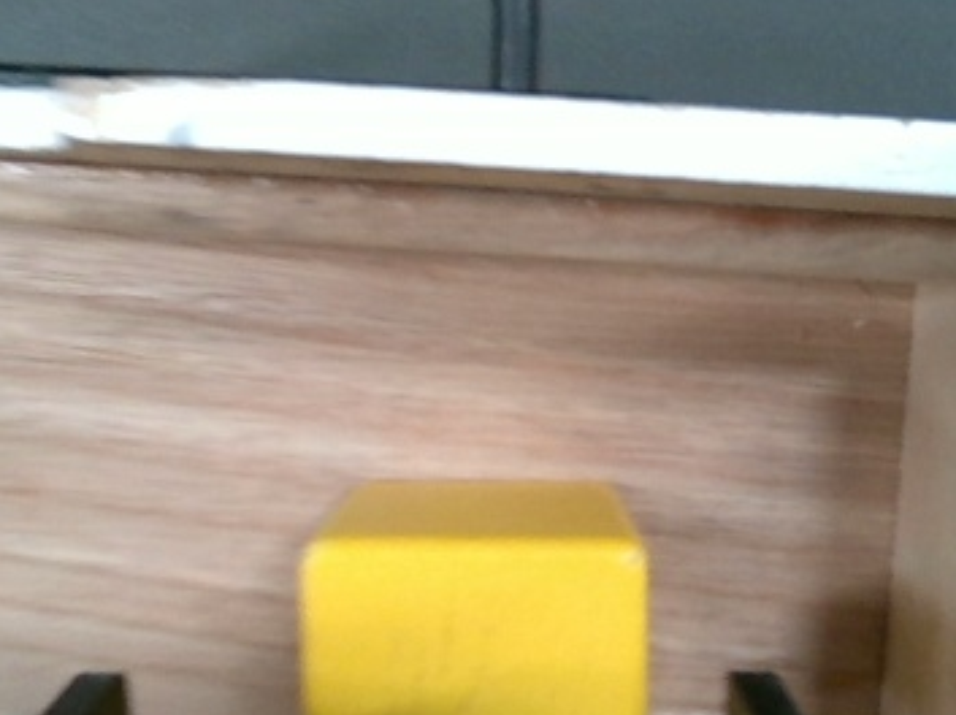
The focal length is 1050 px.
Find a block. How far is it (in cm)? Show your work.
Location: (475, 678)
Edge pixels: (301, 679), (648, 679)
Span in pixels = 648 - 301 = 347 px
Actual span ≈ 4.8 cm
Depth = focal length · actual span / span in pixels = 1050 · 4.8 / 347 = 14.5 cm
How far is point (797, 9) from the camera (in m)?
0.29
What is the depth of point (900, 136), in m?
0.12
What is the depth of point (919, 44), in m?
0.29
